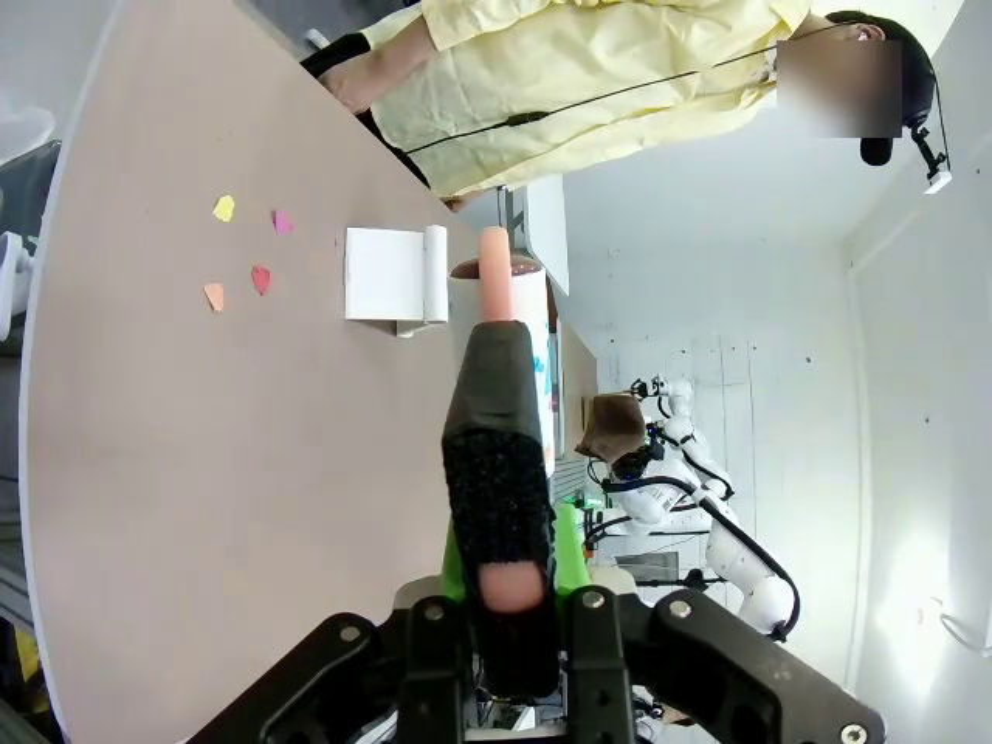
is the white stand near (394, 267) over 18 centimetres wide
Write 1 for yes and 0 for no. 0
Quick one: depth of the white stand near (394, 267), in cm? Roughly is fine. About 59 centimetres from the camera.
